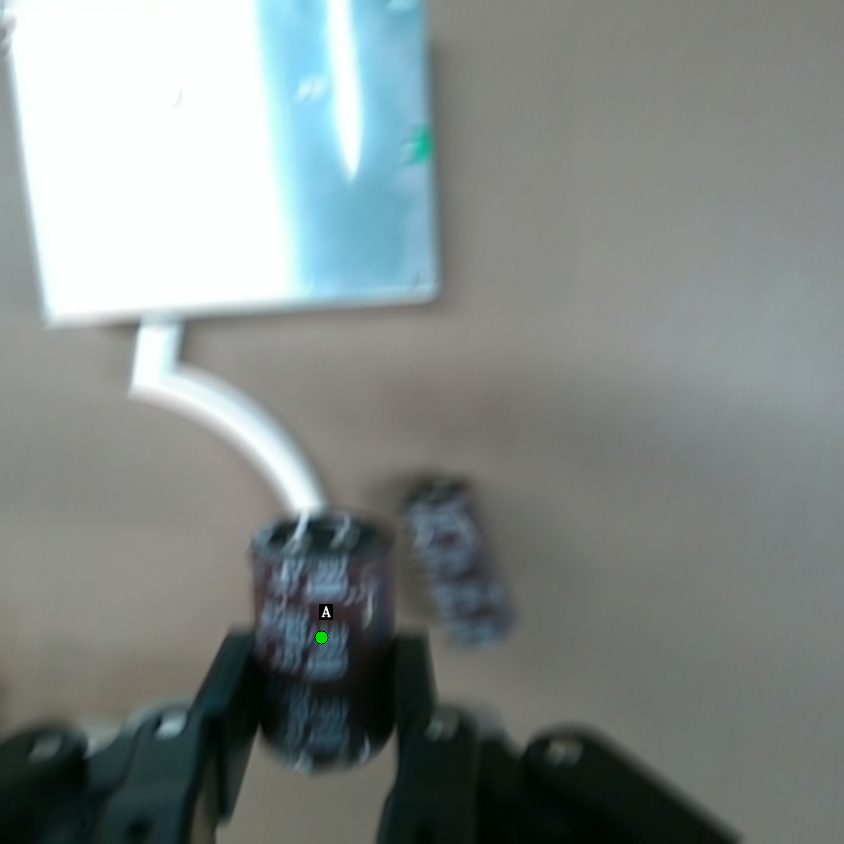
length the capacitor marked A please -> About 5.2 centimetres
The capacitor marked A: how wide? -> About 2.8 centimetres
